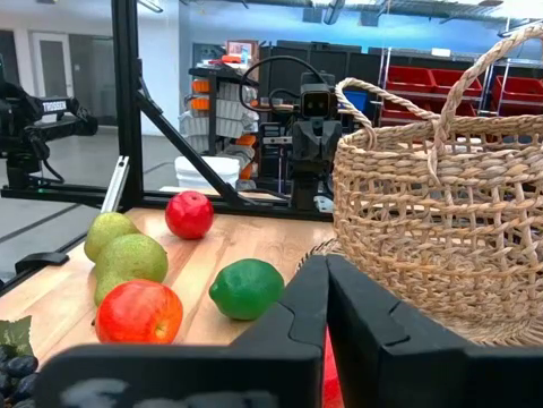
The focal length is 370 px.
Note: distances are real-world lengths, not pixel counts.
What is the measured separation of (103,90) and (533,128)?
224.49 inches

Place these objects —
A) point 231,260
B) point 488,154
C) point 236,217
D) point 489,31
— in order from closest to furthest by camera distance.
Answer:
point 488,154
point 231,260
point 236,217
point 489,31

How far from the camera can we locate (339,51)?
14.135 feet

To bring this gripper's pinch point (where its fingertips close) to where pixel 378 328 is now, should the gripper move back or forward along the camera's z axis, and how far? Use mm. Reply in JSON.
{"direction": "back", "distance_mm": 47}

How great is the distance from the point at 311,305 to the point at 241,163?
2.79 meters

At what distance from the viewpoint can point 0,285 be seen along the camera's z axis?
448 mm

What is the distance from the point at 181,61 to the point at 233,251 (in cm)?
503.6

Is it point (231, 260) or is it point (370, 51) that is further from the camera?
point (370, 51)

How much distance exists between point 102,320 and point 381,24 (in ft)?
17.45

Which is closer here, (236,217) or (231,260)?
(231,260)

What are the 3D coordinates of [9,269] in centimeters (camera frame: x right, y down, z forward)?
(-147.7, 36.8, 210.5)

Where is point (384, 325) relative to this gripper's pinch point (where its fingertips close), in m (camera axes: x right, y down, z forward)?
(0.004, 0.002, -0.046)

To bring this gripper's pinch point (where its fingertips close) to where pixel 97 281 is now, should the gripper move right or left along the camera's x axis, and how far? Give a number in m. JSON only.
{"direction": "left", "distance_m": 0.210}

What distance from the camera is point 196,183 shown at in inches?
94.24

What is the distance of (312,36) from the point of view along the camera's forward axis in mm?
4885

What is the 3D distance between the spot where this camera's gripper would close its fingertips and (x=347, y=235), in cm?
34.4

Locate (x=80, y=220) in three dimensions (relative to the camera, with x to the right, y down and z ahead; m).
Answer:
(-1.475, 0.128, 2.879)

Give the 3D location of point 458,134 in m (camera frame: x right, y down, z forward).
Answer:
(0.282, -0.105, 0.535)

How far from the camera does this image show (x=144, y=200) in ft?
2.53

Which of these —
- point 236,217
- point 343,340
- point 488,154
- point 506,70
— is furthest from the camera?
point 506,70

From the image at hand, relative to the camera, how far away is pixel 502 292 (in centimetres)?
34.5

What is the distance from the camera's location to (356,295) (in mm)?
76

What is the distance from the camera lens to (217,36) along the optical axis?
16.294 feet

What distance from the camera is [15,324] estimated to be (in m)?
0.32

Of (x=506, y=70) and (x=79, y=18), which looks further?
(x=79, y=18)

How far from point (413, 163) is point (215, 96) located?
7.770 ft

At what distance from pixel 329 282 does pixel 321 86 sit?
1.847 feet
